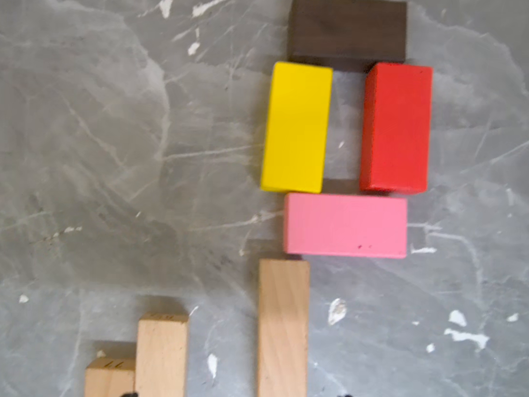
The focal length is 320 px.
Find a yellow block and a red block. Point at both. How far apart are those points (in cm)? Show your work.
Yellow block: at (300, 89), depth ≈ 16.5 cm
Red block: at (397, 103), depth ≈ 16.6 cm
Gap across the image ≈ 5.0 cm
Depth gap = 16.6 - 16.5 = 0.1 cm
Total distance = √(gap across the image² + depth gap²) = √(5.0² + 0.1²) = 5.0 cm
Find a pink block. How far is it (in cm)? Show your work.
Location: (358, 225)
Opposite edges: (285, 223), (406, 228)
Size in the image = √((406 - 285)² + (228 - 223)²) = 121 px
Real size ≈ 6.1 cm
Depth = focal length × real size / size in the image = 320 × 6.1 / 121 = 16.1 cm
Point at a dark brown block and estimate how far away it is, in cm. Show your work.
Location: (345, 33)
Opposite edges: (288, 30), (405, 37)
Size in the image = √((405 - 288)² + (37 - 30)²) = 117 px
Real size ≈ 6.1 cm
Depth = focal length × real size / size in the image = 320 × 6.1 / 117 = 16.7 cm
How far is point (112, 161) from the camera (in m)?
0.18
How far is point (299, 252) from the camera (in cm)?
16.2
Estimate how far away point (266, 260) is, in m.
0.17
